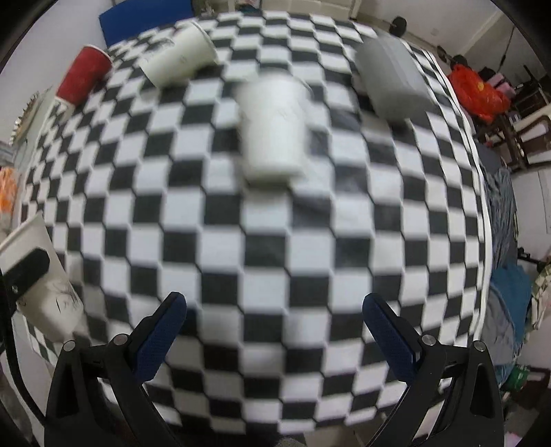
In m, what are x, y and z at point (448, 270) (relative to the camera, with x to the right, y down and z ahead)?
(0.230, 0.050, 0.207)

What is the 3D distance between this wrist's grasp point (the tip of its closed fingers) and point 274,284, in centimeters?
6.9

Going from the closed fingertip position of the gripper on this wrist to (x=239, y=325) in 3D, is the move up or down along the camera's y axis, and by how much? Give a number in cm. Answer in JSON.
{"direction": "down", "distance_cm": 5.5}

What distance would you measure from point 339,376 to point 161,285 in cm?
21.8

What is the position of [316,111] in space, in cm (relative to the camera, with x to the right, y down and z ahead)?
(4.9, -14.0, 21.4)

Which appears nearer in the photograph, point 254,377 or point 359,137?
point 254,377

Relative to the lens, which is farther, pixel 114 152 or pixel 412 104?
pixel 114 152

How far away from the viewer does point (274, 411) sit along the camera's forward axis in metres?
0.184

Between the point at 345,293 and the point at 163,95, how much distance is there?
326mm

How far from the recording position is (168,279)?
19.3 cm

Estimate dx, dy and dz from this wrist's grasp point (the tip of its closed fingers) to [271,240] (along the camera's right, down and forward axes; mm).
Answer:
(-3, -29, 71)

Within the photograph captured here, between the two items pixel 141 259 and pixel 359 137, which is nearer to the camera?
pixel 141 259

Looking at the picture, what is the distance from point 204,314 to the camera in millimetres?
192

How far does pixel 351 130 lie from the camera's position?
214mm

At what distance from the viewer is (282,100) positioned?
14.8 cm

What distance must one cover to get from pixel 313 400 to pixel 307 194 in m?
0.234

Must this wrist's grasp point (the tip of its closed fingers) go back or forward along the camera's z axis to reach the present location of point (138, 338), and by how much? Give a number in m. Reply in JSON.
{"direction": "back", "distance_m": 0.063}

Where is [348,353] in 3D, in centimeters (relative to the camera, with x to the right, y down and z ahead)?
(8.1, 13.2, 19.4)

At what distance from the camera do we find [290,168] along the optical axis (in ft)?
0.528

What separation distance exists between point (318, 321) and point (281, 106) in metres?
0.200

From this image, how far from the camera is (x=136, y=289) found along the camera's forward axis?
190 millimetres

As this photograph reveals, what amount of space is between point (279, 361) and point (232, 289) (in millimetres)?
91

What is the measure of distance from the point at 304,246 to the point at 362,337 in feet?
0.397

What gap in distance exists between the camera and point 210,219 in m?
0.200

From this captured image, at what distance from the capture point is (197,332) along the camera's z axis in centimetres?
19.0
